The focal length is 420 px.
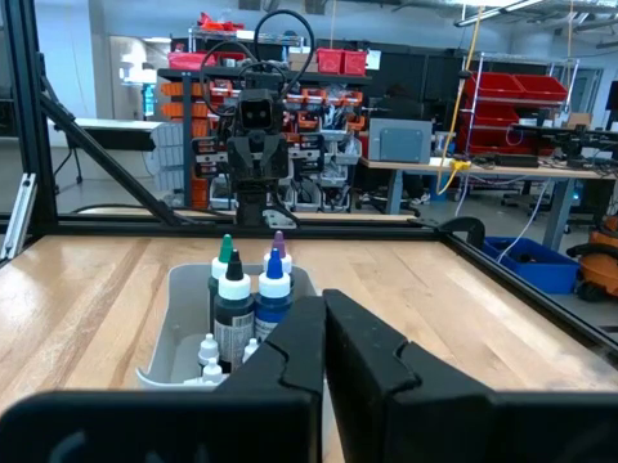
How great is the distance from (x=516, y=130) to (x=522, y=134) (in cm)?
6.3

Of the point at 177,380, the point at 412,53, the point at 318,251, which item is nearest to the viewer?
the point at 177,380

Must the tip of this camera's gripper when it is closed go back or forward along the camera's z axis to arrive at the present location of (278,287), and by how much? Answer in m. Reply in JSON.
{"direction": "forward", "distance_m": 0.237}

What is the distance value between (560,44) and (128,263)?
5.58m

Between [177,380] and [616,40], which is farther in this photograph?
[616,40]

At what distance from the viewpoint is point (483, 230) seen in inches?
32.53

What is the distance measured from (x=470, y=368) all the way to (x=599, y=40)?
5.68 m

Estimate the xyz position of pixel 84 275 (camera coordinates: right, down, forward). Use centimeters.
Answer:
(-30.8, 6.1, 54.7)

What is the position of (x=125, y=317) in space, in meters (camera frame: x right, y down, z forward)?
(-0.209, 0.097, 0.457)

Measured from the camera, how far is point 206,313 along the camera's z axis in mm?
418

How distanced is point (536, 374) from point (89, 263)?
1.900ft

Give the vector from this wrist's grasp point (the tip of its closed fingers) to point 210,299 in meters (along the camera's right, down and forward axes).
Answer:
(-0.090, 0.040, 0.250)

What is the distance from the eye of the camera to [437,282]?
62.1 centimetres

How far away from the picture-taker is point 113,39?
13.004 feet

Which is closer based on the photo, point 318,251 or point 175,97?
point 318,251

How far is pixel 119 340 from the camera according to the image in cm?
41.5

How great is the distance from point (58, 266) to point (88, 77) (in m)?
4.19

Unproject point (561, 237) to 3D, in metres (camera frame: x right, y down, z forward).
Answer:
(1.728, 0.041, 2.962)

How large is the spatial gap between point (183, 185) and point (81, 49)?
93.45 inches

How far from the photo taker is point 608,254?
246.0 centimetres

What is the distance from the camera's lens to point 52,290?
0.50 m

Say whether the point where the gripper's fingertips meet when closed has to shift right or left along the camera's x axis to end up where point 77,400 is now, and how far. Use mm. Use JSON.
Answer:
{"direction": "left", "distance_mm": 23}

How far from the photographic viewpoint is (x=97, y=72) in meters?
3.99

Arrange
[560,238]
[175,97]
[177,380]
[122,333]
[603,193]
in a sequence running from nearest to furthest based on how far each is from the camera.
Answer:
1. [177,380]
2. [122,333]
3. [175,97]
4. [560,238]
5. [603,193]

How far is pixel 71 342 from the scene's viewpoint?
40.3cm

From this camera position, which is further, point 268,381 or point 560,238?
point 560,238

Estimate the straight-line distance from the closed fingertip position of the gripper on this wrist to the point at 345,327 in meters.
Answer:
0.03
